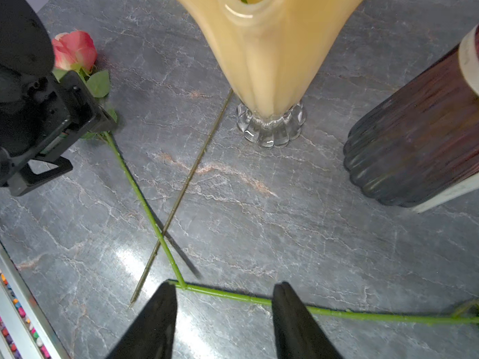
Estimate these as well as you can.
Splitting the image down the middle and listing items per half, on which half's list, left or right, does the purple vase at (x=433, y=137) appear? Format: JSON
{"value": "right"}

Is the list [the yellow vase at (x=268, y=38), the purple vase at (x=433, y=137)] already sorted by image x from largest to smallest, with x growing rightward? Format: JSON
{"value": "no"}

